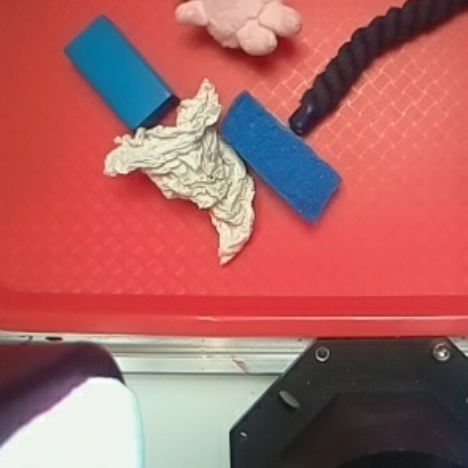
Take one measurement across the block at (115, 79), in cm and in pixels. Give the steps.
Physical size: about 3.2 cm
Opposite edges: (99, 94), (142, 56)
Size in the image = sqrt((142 - 99)^2 + (94 - 56)^2) = 57 px
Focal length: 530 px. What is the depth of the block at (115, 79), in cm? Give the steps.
Depth = focal length * physical size / size in the image = 530 * 3.2 / 57 = 29.8 cm
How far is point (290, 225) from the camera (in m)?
0.290
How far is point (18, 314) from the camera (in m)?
0.283
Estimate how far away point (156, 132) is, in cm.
26.2
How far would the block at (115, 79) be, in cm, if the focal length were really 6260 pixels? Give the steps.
Depth = focal length * physical size / size in the image = 6260 * 3.2 / 57 = 351.4 cm
